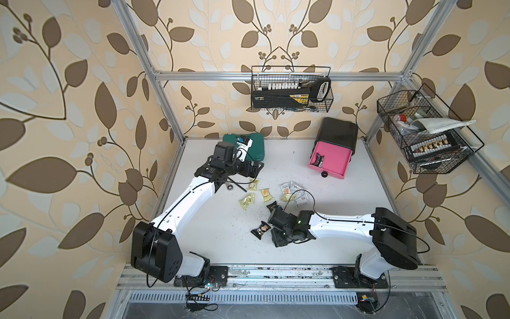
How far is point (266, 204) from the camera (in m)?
0.952
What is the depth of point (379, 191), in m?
1.000
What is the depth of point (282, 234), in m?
0.725
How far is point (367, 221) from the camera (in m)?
0.479
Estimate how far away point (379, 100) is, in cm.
85.9
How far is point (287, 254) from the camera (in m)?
0.817
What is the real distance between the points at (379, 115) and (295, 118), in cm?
42.2
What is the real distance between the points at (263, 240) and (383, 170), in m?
0.804
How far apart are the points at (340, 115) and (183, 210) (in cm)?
99.0
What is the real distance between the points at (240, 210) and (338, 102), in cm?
76.5
